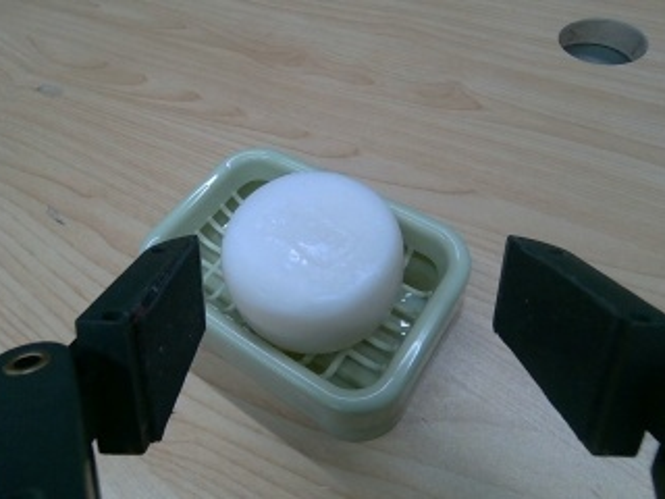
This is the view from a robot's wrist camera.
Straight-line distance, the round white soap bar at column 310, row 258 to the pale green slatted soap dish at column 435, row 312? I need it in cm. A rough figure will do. 5
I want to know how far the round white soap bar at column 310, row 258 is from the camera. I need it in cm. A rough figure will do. 15
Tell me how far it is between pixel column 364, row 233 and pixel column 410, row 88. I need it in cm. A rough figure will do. 16
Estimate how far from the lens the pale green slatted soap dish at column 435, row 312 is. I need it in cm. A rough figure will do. 16
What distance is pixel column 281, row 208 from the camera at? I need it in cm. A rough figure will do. 16
